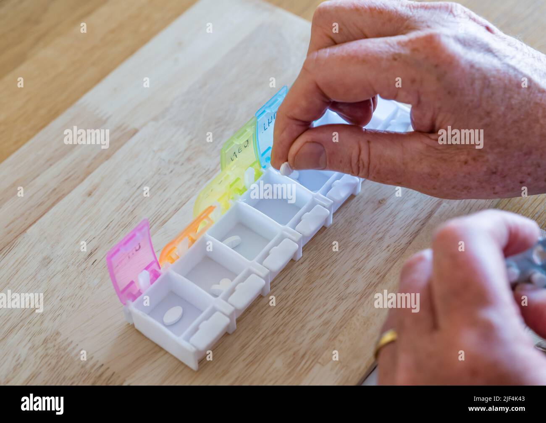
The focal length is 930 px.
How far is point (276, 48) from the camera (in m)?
0.375
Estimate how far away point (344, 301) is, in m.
0.305
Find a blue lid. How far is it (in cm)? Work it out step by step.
Pixel: (267, 127)
Endpoints: (260, 165), (285, 85)
Apparent size = √((285 − 260)² + (165 − 85)²) = 84 px
Physical size ≈ 2.9 cm
Distance from the camera = focal length × physical size ÷ apparent size = 930 × 2.9 ÷ 84 = 32.1 cm
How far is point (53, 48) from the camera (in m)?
0.382
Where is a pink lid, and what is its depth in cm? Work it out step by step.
Pixel: (132, 262)
Endpoints: (121, 302), (144, 219)
Apparent size = √((144 − 121)² + (302 − 219)²) = 86 px
Physical size ≈ 2.7 cm
Distance from the camera = focal length × physical size ÷ apparent size = 930 × 2.7 ÷ 86 = 29.2 cm
